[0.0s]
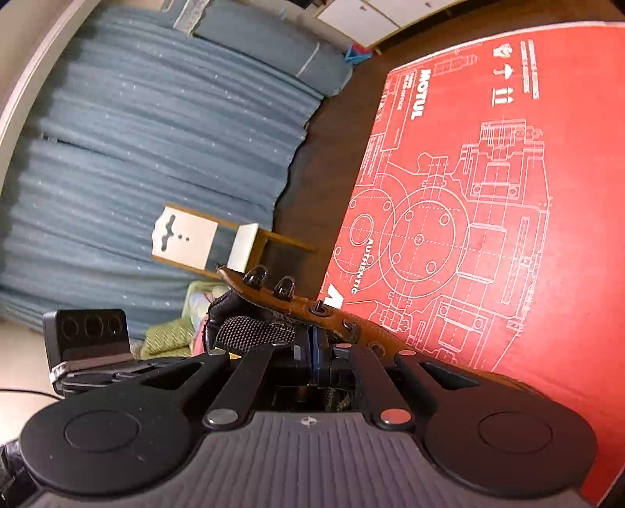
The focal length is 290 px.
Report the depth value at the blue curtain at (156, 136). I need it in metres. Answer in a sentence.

Measured from the camera, the blue curtain at (156, 136) is 1.91 m away.

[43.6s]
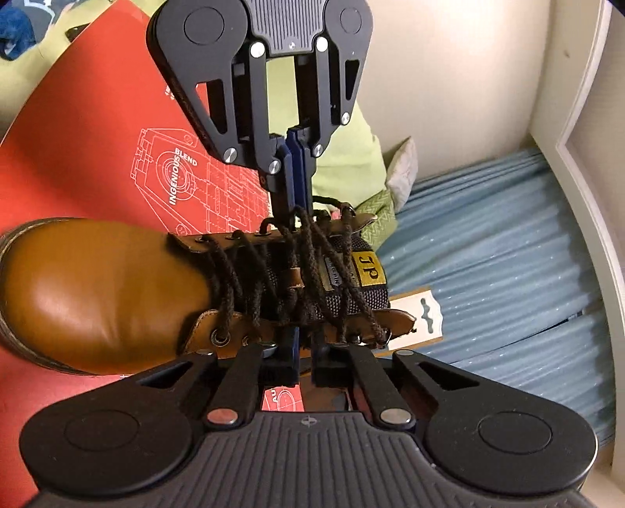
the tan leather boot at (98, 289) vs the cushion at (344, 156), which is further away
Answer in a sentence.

Given the tan leather boot at (98, 289) and the cushion at (344, 156), the farther one from the lens is the cushion.

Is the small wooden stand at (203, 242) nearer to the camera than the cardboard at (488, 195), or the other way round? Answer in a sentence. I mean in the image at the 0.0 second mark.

Of the cardboard at (488, 195) and the small wooden stand at (203, 242), the camera is closer to the cardboard.

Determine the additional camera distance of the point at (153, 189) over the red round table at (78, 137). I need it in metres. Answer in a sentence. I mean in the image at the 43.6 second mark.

Relative to the red round table at (78, 137), the point at (153, 189) is further back by 0.07 m.

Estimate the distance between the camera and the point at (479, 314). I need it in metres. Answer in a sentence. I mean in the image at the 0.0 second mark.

Measured from the camera, the point at (479, 314) is 0.20 m away.

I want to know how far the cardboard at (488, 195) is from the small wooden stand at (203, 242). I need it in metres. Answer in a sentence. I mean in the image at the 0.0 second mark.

The direct distance between the cardboard at (488, 195) and the small wooden stand at (203, 242) works out to 1.82 m.

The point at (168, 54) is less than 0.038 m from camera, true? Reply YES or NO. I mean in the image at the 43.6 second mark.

NO

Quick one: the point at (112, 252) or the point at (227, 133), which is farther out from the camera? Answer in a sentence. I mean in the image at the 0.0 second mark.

As for the point at (227, 133) and the point at (112, 252), the farther away is the point at (227, 133).

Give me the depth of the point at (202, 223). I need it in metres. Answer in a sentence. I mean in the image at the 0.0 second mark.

The estimated depth of the point at (202, 223) from the camera is 1.80 m.

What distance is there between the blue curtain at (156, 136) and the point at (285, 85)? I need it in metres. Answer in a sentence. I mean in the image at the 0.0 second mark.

The 3D distance between the blue curtain at (156, 136) and the point at (285, 85) comes to 1.22 m.

